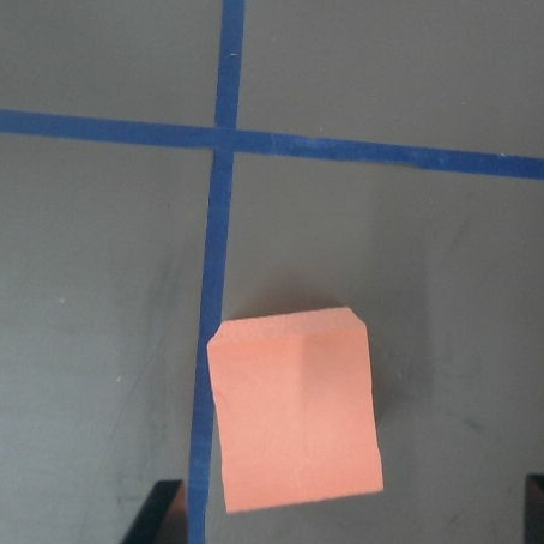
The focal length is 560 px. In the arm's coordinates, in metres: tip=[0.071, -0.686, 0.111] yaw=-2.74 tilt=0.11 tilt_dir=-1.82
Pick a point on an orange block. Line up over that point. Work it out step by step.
Orange block: at (290, 374)
Spot straight below the gripper: (333, 439)
Error right in the picture ≈ -0.016 m
Error up in the picture ≈ 0.025 m
Picture right, in the arm's axes = (cos(yaw), sin(yaw)) = (cos(-2.74), sin(-2.74)) = (-0.920, -0.391)
Picture up, in the arm's axes = (-sin(yaw), cos(yaw)) = (0.391, -0.920)
Move = error right × picture right + error up × picture up = -0.016 × (-0.920, -0.391) + 0.025 × (0.391, -0.920) = (0.024, -0.017) m
Goal = tip + move = (0.071, -0.686) + (0.024, -0.017) = (0.095, -0.703) m
Length of the move = √(0.024² + (-0.017)²) = 0.029 m
Lined up before moving (within 0.02 m)? 0.029 ≥ 0.02, so no
